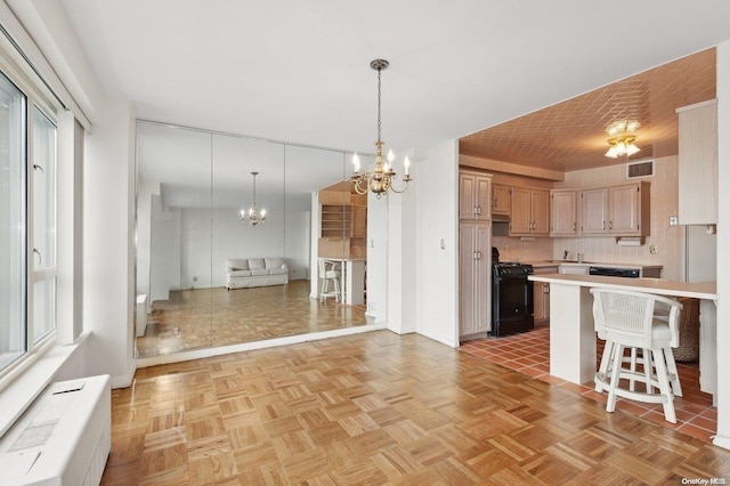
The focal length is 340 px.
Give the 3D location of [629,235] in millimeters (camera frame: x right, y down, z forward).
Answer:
(3931, -110, 5023)

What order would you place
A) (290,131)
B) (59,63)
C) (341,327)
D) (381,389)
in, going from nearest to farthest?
(59,63) < (381,389) < (290,131) < (341,327)

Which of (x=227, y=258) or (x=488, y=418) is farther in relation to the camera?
(x=227, y=258)

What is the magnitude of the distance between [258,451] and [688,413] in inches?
124

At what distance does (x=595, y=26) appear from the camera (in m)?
2.02

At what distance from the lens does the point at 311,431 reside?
7.66ft

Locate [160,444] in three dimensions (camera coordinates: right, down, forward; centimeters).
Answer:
(-133, 130, 219)

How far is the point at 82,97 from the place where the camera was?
2.40 m

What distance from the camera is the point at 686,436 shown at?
2.25 m

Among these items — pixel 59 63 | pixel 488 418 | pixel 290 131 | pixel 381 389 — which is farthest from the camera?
pixel 290 131

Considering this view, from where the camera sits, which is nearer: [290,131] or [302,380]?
[302,380]

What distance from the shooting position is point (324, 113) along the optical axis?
3389mm

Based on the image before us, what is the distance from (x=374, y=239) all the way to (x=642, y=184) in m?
3.98

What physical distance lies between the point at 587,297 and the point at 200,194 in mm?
4299

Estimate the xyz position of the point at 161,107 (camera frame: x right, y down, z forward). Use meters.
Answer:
(-1.95, -1.29, 3.22)

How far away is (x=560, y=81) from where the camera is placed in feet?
8.91

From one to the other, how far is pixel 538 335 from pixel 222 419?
414 cm

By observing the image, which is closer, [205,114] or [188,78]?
[188,78]

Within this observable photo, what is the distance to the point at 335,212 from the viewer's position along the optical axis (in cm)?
510

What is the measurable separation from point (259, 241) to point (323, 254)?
102cm

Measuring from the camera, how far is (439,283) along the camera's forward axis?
4500 mm

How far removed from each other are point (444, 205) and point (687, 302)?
271 cm

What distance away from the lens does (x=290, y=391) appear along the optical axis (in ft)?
9.66
